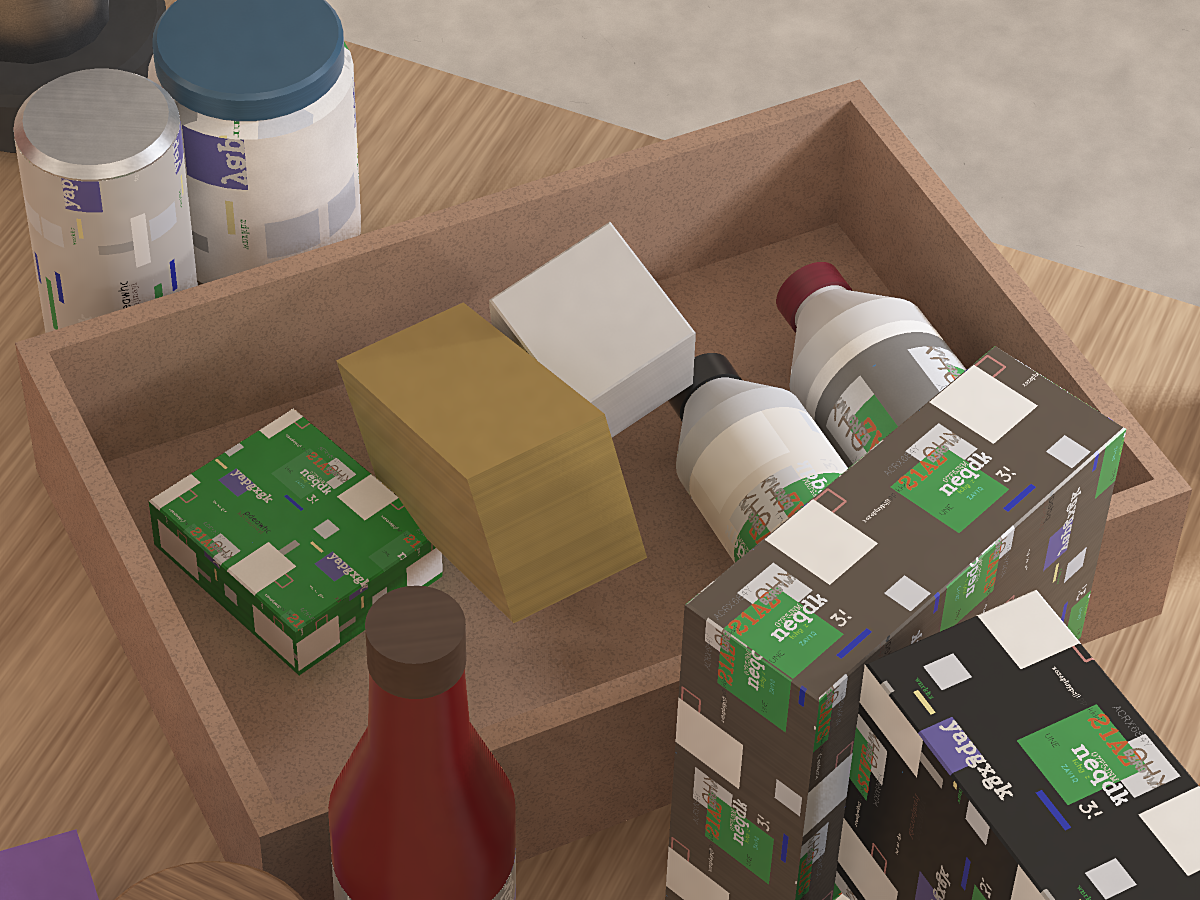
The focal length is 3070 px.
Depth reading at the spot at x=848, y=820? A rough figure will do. About 1.0 meters.
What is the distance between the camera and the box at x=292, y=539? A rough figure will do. About 1.2 meters.
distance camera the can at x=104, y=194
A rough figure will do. About 1.2 meters.
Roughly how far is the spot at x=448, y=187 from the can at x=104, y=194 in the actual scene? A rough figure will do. About 0.2 meters.
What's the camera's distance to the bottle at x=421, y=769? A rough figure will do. About 0.9 meters.
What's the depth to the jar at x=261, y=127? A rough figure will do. About 1.3 meters.
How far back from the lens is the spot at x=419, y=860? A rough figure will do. About 1.0 meters.
